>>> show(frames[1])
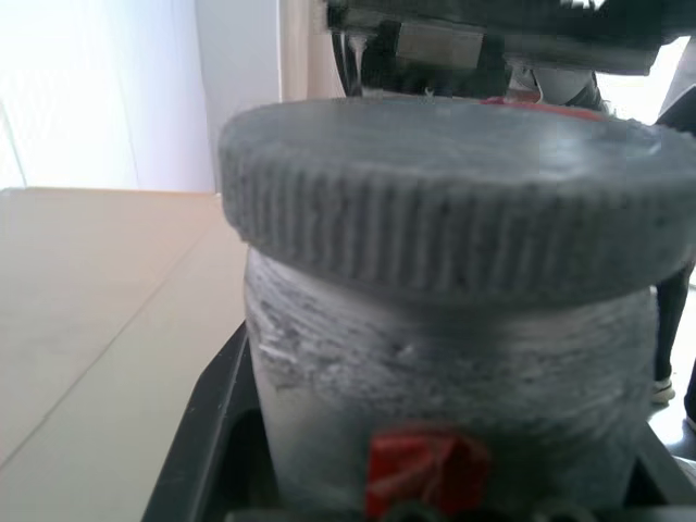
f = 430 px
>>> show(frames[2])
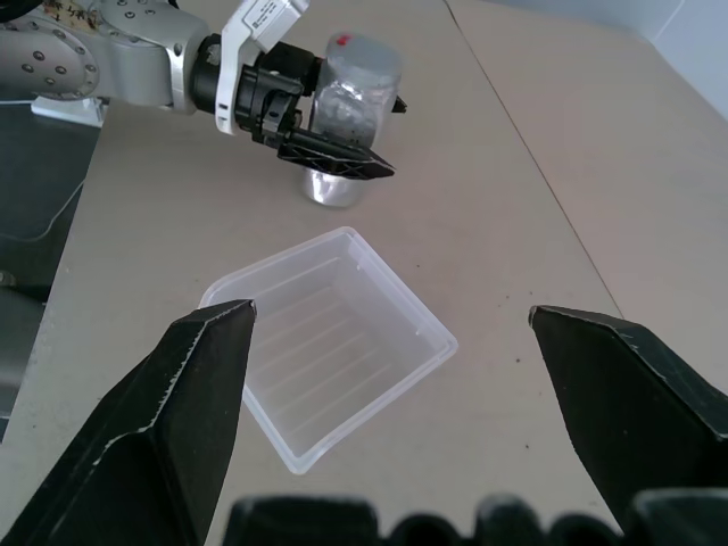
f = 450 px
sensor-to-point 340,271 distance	300 millimetres.
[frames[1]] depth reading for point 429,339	58 millimetres.
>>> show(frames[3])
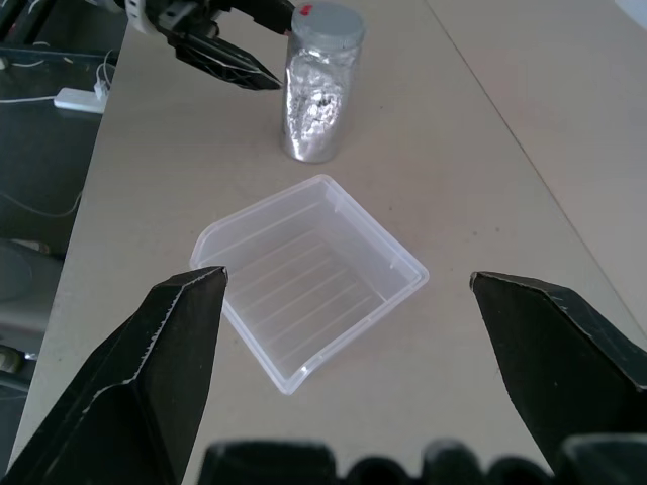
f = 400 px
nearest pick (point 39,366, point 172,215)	Point 39,366.
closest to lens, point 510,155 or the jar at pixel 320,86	The jar at pixel 320,86.
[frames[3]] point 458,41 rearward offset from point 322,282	258 millimetres.
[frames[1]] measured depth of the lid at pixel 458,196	48 millimetres.
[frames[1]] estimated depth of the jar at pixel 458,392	59 millimetres.
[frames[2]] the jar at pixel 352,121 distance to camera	287 millimetres.
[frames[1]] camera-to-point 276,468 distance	67 millimetres.
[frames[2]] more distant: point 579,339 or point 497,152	Point 497,152.
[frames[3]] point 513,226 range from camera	345 millimetres.
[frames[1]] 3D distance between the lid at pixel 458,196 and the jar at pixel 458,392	28 millimetres.
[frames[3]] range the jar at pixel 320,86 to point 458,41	350 millimetres.
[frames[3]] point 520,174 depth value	390 millimetres.
